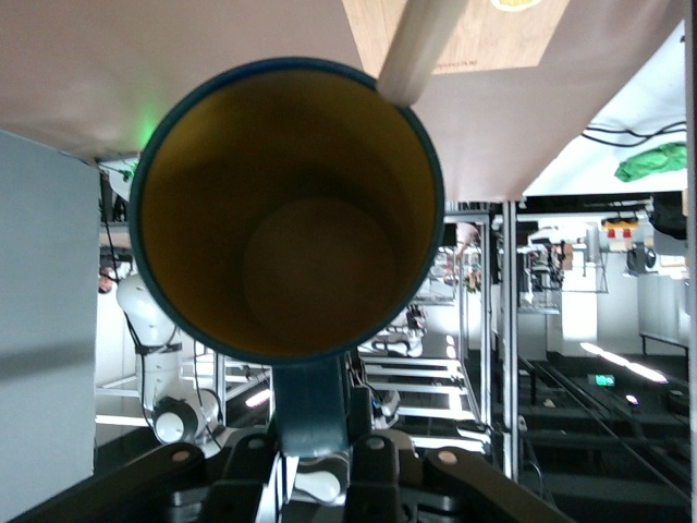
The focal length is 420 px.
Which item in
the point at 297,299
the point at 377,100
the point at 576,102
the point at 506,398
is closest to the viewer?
the point at 377,100

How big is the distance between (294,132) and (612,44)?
0.59m

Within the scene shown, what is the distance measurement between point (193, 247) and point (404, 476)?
9.5cm

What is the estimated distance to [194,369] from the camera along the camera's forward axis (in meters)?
1.13

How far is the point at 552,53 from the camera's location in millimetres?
567

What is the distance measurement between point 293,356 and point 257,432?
3.3 cm

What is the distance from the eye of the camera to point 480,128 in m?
0.85

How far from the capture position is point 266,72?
11.5 cm

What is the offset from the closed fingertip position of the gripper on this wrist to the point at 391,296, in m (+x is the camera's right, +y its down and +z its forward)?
(0.027, -0.049, 0.015)

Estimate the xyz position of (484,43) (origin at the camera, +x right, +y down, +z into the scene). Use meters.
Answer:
(0.166, -0.281, 0.527)

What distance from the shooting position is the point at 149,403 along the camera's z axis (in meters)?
1.03

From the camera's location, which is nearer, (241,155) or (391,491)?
(391,491)

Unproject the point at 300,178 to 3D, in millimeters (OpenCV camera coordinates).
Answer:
(-21, -36, 173)

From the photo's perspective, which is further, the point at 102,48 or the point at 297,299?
the point at 102,48

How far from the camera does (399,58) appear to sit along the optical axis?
0.331ft

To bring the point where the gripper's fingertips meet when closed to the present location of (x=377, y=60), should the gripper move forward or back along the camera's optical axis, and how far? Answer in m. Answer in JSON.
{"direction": "forward", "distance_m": 0.408}

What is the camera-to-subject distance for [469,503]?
0.313 feet

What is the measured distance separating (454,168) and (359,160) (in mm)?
1075

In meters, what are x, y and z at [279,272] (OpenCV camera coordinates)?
(-0.032, 0.003, 0.185)

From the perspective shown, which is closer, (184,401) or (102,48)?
(102,48)

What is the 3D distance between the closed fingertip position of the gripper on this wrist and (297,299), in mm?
53

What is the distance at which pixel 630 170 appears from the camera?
3.629 ft

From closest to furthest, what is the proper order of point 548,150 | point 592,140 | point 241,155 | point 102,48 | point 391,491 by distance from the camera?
1. point 391,491
2. point 241,155
3. point 102,48
4. point 592,140
5. point 548,150

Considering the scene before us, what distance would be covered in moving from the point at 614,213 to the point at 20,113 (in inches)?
90.91

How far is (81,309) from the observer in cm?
175.0

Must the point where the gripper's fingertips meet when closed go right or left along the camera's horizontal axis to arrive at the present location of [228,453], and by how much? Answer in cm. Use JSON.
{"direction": "left", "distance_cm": 2.6}

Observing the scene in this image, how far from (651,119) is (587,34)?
419 mm
